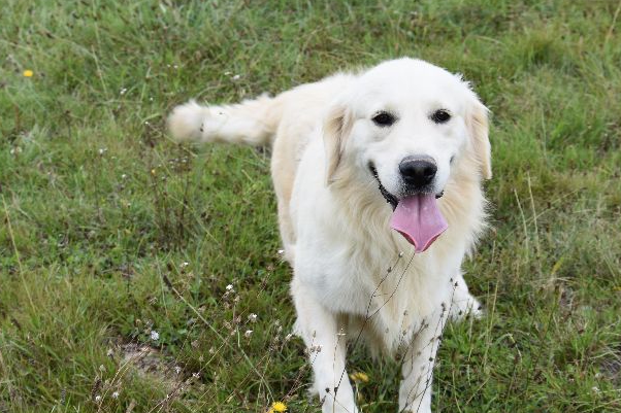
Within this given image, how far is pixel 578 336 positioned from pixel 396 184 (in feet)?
3.21

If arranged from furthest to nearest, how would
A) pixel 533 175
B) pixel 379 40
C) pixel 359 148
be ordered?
pixel 379 40
pixel 533 175
pixel 359 148

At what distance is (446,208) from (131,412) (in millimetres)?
1195

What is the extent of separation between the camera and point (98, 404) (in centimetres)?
226

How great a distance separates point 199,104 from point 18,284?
5.15 ft

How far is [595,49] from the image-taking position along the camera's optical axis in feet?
15.3

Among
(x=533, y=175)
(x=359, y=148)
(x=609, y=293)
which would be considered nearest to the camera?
(x=359, y=148)

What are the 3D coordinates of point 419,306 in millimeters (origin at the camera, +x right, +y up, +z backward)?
(372, -342, -2813)

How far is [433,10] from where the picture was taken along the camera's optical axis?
16.2 feet

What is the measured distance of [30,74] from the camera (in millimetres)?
4451

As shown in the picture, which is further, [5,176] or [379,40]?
[379,40]

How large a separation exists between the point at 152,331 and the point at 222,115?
1.36m

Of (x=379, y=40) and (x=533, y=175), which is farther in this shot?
(x=379, y=40)

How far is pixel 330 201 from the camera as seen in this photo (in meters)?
2.79

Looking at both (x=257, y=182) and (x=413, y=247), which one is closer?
(x=413, y=247)

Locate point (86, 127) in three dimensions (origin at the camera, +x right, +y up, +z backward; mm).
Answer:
(-1092, 386, -4156)

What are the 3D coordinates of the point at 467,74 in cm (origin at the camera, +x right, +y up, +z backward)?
(87, 73, -456)

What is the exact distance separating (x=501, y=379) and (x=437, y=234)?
0.64 m

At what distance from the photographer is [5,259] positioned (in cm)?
335

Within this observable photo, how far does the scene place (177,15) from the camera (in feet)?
15.6

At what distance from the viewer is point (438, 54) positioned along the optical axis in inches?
182

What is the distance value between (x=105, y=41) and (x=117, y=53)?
11 cm

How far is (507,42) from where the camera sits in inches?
186
